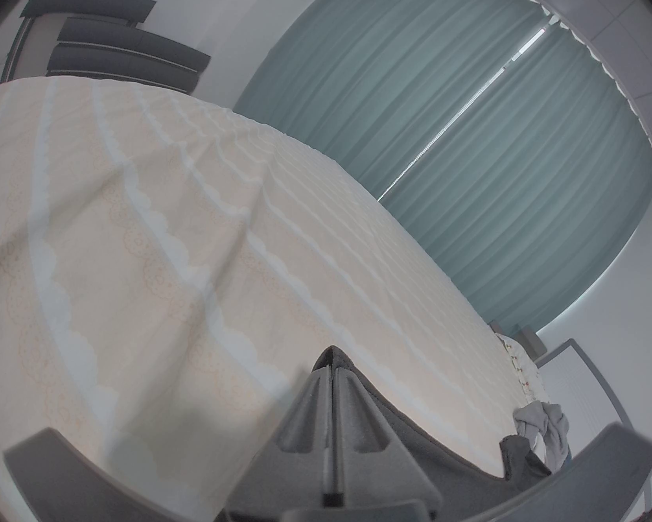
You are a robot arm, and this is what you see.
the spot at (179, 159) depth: 18 centimetres
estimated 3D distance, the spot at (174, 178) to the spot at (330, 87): 164 centimetres
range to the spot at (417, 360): 22 centimetres
